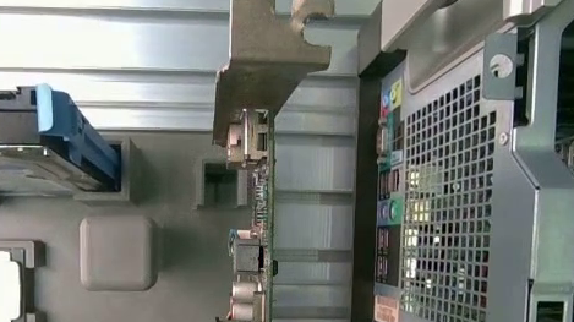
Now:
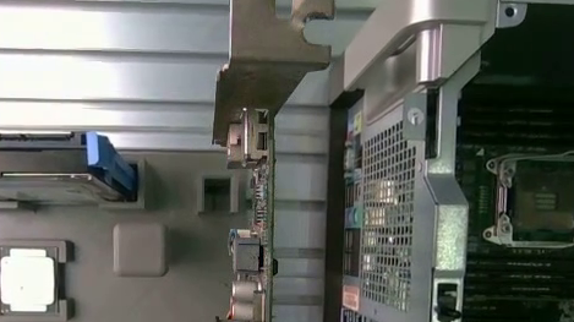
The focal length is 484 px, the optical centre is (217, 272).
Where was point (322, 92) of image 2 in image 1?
[349, 60]
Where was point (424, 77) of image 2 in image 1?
[515, 10]
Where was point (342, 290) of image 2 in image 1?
[373, 301]
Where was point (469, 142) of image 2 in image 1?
hidden
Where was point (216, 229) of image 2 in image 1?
[217, 227]
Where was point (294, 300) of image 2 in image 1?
[312, 313]
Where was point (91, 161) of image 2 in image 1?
[43, 126]
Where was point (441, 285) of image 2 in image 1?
[541, 304]
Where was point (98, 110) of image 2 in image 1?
[75, 81]
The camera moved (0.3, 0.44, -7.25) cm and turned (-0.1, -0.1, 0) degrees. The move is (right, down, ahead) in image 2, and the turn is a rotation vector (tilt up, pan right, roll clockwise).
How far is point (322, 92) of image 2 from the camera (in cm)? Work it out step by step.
Same point in image 1: (349, 60)
Lens distortion: small
With the camera's turn undone = (349, 60) rotated by (0.1, 0.1, 0) degrees = (350, 59)
Parallax in y = 59 − 92 = -33 px
Pixels from centre = 59 − 272 = -213 px
Depth = (focal length × move down − pixels from centre × move ahead) ÷ parallax = (484 × 0.44 − (-213) × (-7.25)) ÷ (-33) = (212.96 − 1544.25) ÷ (-33) = -1331.29 ÷ (-33) = 40.3 cm
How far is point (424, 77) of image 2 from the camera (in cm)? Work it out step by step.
Same point in image 1: (515, 10)
Lens distortion: small
With the camera's turn undone = (515, 10) rotated by (0.1, 0.1, 0) degrees = (516, 9)
Parallax in x = 516 − 424 = 92 px
Pixels from centre = 516 − 217 = 299 px
Depth = (focal length × move right − pixels from centre × move ahead) ÷ parallax = (484 × 0.3 − 299 × (-7.25)) ÷ 92 = (145.2 − (-2167.75)) ÷ 92 = 2312.95 ÷ 92 = 25.1 cm
